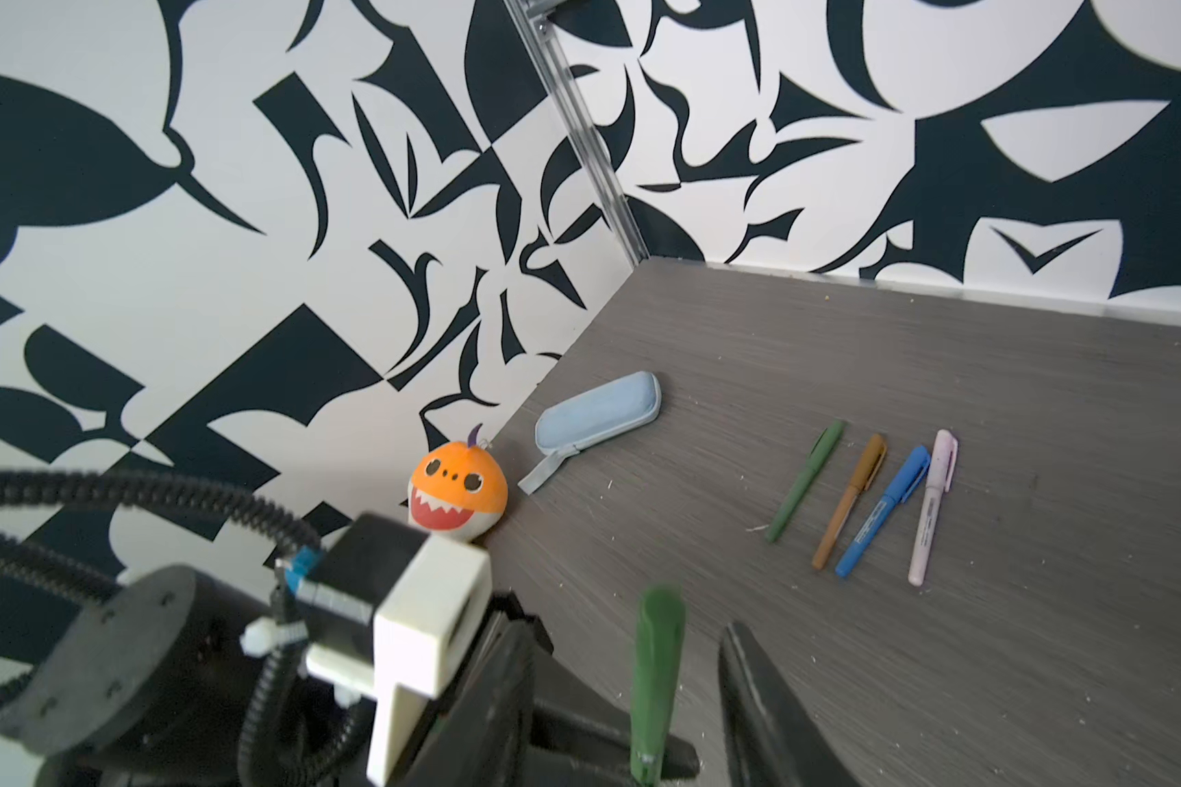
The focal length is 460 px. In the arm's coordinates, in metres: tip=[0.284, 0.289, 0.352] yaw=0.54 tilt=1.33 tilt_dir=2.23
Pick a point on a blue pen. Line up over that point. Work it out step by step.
Blue pen: at (911, 474)
Where the gripper would land: (655, 659)
Error right in the picture ≈ 0.125 m
Error up in the picture ≈ 0.222 m
Picture right, in the arm's axes = (cos(yaw), sin(yaw)) = (cos(0.54), sin(0.54)) = (0.858, 0.514)
Picture up, in the arm's axes = (-sin(yaw), cos(yaw)) = (-0.514, 0.858)
Move = error right × picture right + error up × picture up = 0.125 × (0.858, 0.514) + 0.222 × (-0.514, 0.858) = (-0.007, 0.255) m
Goal = tip + move = (0.284, 0.289) + (-0.007, 0.255) = (0.277, 0.544) m
Length of the move = √((-0.007)² + 0.255²) = 0.255 m
Lined up already (within 0.02 m)? 0.255 ≥ 0.02, so no
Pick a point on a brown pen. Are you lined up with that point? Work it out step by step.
Brown pen: at (874, 454)
Where the gripper would land: (655, 659)
Error right in the picture ≈ 0.103 m
Error up in the picture ≈ 0.250 m
Picture right, in the arm's axes = (cos(yaw), sin(yaw)) = (cos(0.54), sin(0.54)) = (0.858, 0.514)
Picture up, in the arm's axes = (-sin(yaw), cos(yaw)) = (-0.514, 0.858)
Move = error right × picture right + error up × picture up = 0.103 × (0.858, 0.514) + 0.250 × (-0.514, 0.858) = (-0.040, 0.267) m
Goal = tip + move = (0.284, 0.289) + (-0.040, 0.267) = (0.244, 0.556) m
Length of the move = √((-0.040)² + 0.267²) = 0.270 m
Lined up (within 0.02 m)? 0.270 ≥ 0.02, so no
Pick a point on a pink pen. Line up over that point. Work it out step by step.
Pink pen: at (947, 446)
Where the gripper would land: (655, 659)
Error right in the picture ≈ 0.163 m
Error up in the picture ≈ 0.239 m
Picture right, in the arm's axes = (cos(yaw), sin(yaw)) = (cos(0.54), sin(0.54)) = (0.858, 0.514)
Picture up, in the arm's axes = (-sin(yaw), cos(yaw)) = (-0.514, 0.858)
Move = error right × picture right + error up × picture up = 0.163 × (0.858, 0.514) + 0.239 × (-0.514, 0.858) = (0.017, 0.289) m
Goal = tip + move = (0.284, 0.289) + (0.017, 0.289) = (0.301, 0.578) m
Length of the move = √(0.017² + 0.289²) = 0.289 m
Lined up already (within 0.02 m)? 0.289 ≥ 0.02, so no
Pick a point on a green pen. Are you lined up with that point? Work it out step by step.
Green pen: at (833, 431)
Where the gripper would land: (655, 659)
Error right in the picture ≈ 0.076 m
Error up in the picture ≈ 0.287 m
Picture right, in the arm's axes = (cos(yaw), sin(yaw)) = (cos(0.54), sin(0.54)) = (0.858, 0.514)
Picture up, in the arm's axes = (-sin(yaw), cos(yaw)) = (-0.514, 0.858)
Move = error right × picture right + error up × picture up = 0.076 × (0.858, 0.514) + 0.287 × (-0.514, 0.858) = (-0.082, 0.285) m
Goal = tip + move = (0.284, 0.289) + (-0.082, 0.285) = (0.202, 0.574) m
Length of the move = √((-0.082)² + 0.285²) = 0.297 m
Lined up (within 0.02 m)? 0.297 ≥ 0.02, so no
